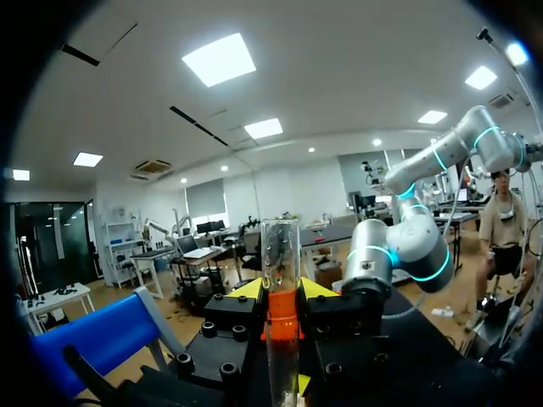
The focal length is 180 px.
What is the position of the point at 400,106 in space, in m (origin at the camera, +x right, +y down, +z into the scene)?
(2.165, -1.927, 2.311)

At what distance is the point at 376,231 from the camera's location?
0.345 m

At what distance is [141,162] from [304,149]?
382.4 cm

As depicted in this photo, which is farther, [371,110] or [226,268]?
[226,268]

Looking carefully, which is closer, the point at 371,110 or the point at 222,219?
the point at 371,110

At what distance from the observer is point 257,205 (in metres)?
5.309

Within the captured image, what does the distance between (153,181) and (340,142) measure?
5.055 m

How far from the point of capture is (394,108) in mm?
2402

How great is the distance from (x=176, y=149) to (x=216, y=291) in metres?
2.661

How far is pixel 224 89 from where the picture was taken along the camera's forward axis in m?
1.700

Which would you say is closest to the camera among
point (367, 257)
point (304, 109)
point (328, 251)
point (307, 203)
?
point (367, 257)

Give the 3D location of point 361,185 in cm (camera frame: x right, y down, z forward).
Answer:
(244.8, -82.9, 507.7)

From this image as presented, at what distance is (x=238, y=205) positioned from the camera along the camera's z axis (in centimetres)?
537.0

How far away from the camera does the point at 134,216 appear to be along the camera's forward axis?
141.28 inches

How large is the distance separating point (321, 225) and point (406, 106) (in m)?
2.852

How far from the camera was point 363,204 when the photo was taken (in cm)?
481.3

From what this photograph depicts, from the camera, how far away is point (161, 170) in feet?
12.083
